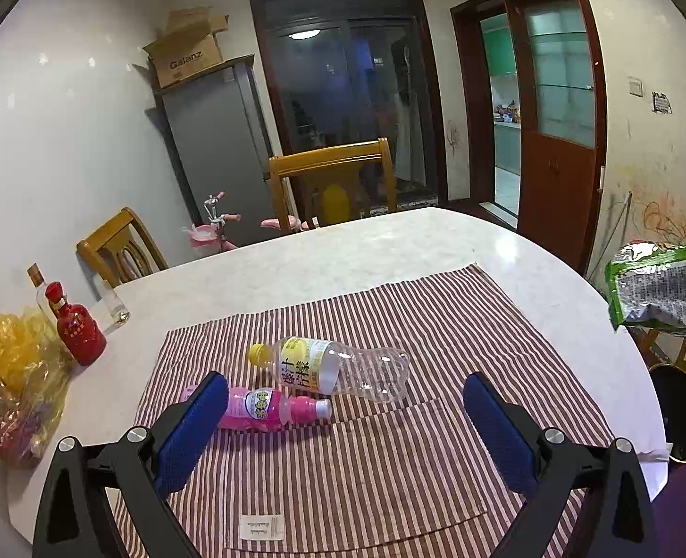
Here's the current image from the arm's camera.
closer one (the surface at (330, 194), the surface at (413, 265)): The surface at (413, 265).
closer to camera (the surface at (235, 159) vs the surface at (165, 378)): The surface at (165, 378).
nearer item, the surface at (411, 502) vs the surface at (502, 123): The surface at (411, 502).
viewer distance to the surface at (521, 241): 0.565 meters.
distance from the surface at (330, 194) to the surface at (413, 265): 0.504 meters.
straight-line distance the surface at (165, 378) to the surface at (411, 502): 0.404 meters.
